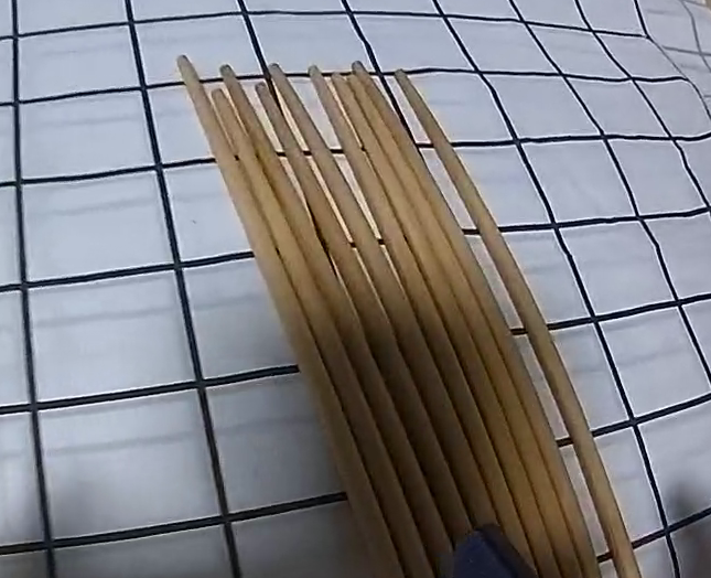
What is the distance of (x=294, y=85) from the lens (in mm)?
250

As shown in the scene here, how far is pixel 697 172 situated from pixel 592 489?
171 mm

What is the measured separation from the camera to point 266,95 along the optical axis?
240 millimetres

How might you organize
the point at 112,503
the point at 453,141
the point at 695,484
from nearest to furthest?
the point at 112,503 → the point at 695,484 → the point at 453,141

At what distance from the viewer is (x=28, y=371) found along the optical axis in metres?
0.171

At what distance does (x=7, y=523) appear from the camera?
149 millimetres

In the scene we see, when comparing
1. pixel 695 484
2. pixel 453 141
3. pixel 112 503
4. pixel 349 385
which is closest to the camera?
pixel 112 503

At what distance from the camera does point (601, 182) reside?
267mm

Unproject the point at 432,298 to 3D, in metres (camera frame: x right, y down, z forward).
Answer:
(0.025, 0.003, 0.215)

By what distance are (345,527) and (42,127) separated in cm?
16.5

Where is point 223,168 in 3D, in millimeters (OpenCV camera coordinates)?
(-43, -40, 220)

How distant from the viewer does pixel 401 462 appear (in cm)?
18.6

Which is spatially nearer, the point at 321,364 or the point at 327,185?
the point at 321,364

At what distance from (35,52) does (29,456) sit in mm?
158

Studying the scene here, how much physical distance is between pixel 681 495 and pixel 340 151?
170mm

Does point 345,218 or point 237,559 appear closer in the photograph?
point 237,559

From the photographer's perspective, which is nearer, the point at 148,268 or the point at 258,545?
the point at 258,545

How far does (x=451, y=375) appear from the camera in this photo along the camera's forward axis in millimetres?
203

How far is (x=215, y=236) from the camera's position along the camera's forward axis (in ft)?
0.682

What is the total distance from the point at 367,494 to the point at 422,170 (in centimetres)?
11.7

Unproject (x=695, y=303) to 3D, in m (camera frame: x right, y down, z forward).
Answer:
(0.141, 0.003, 0.252)

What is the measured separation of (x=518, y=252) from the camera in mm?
238

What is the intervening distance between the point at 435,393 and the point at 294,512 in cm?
5.5
